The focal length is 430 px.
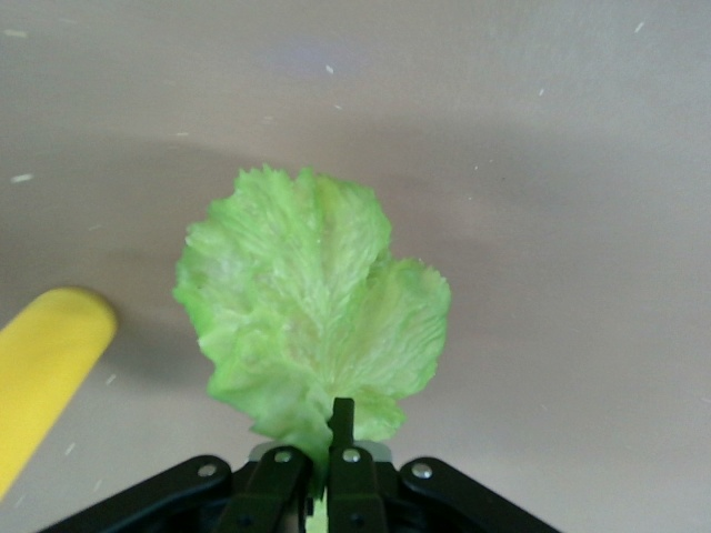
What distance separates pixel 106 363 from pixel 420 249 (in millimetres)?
216

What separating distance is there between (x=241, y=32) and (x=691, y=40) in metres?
0.232

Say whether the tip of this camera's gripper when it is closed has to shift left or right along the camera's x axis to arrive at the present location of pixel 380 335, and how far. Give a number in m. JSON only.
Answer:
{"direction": "right", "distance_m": 0.019}

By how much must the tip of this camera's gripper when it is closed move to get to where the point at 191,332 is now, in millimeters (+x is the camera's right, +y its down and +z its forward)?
(-96, -19, 109)

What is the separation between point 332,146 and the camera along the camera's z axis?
0.231 m

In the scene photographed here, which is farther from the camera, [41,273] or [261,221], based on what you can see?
[41,273]

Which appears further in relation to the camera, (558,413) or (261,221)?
(558,413)

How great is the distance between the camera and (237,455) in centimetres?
32.9

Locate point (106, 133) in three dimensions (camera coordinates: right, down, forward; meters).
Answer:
(-0.128, -0.068, 0.216)

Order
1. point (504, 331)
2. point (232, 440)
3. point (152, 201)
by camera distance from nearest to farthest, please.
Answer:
point (152, 201) < point (504, 331) < point (232, 440)

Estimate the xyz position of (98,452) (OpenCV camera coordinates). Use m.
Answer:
(-0.191, 0.135, 0.313)

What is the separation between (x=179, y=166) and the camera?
22.7 centimetres

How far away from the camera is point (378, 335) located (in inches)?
5.95

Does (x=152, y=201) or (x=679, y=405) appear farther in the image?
(x=679, y=405)

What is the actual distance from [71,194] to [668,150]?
0.338m

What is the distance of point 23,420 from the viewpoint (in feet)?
0.575

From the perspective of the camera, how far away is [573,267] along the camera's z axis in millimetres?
281

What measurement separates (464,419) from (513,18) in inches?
10.73

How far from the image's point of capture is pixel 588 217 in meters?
0.266

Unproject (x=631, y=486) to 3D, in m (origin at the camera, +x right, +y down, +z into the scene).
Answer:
(0.257, 0.206, 0.401)

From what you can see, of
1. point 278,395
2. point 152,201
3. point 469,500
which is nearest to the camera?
point 469,500

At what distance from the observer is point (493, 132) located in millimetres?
236

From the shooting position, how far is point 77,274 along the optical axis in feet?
0.813

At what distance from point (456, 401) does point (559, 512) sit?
196 mm

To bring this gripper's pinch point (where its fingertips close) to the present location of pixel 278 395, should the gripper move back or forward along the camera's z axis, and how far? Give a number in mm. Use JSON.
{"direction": "back", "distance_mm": 37}

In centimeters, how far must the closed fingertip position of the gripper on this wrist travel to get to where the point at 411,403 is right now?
17.1

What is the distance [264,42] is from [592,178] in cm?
19.9
